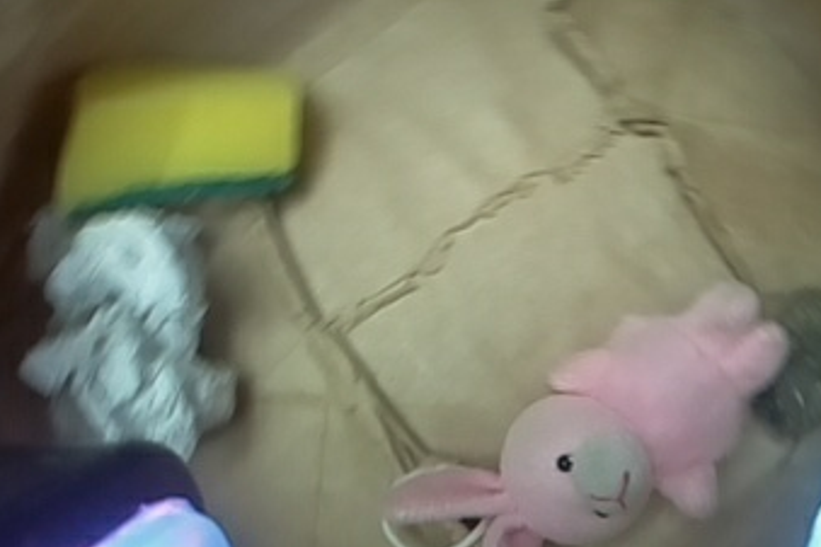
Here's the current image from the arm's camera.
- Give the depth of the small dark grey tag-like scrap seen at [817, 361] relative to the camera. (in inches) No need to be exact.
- 8 inches
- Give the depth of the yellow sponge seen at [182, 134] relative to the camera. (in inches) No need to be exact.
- 8 inches
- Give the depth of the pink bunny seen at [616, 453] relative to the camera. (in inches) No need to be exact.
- 7 inches
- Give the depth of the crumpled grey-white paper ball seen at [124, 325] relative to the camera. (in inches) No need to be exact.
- 7 inches
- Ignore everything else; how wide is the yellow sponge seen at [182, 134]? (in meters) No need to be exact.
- 0.03 meters
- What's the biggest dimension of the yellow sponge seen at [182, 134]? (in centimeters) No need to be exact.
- 6 centimeters
